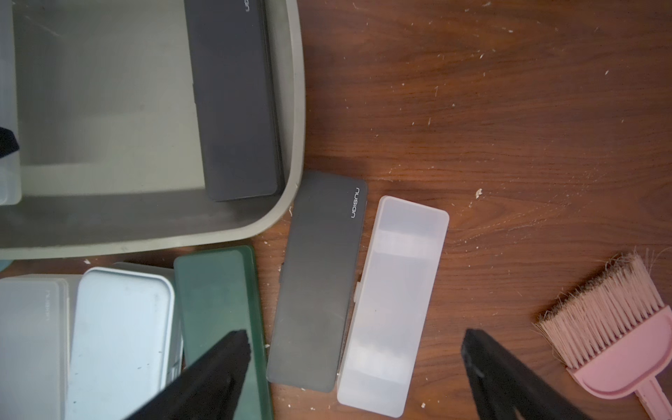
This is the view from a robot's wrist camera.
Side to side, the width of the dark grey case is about 7.3 cm.
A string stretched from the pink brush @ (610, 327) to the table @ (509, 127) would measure 22.4 cm.
